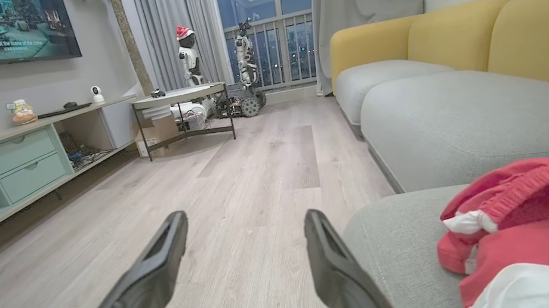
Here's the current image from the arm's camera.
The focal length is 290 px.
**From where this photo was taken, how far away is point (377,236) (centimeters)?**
44.6 centimeters

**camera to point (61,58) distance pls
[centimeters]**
210.0 centimeters

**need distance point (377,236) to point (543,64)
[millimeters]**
1223 millimeters

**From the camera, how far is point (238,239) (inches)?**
42.6 inches

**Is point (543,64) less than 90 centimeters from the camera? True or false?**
false

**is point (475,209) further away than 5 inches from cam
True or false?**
true

